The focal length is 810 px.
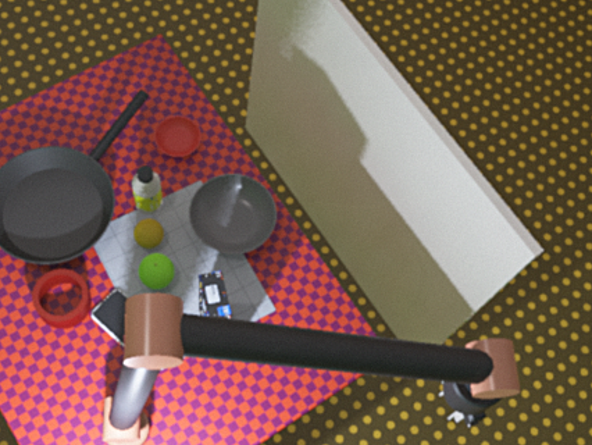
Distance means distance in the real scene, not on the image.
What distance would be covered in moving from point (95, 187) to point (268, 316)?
42.0 cm

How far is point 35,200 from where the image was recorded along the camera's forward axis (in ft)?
5.02

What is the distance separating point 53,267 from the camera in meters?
1.49

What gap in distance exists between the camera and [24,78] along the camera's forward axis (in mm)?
2380

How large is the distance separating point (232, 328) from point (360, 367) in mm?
168

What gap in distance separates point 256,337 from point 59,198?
2.675 ft

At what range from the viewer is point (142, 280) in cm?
145.6

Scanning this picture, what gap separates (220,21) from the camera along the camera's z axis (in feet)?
8.32

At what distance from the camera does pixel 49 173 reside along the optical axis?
1.56 metres

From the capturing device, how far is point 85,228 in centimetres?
152.0

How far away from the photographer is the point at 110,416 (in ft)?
4.02

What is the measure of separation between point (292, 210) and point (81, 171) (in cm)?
85.5

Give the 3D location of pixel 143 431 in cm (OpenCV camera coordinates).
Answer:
(-25.8, 35.3, 136.0)

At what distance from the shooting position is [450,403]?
1.15 metres

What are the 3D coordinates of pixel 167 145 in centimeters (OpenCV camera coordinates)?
(-25.7, -15.4, 161.1)

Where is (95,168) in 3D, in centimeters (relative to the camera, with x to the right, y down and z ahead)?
(-38.5, -10.2, 153.8)
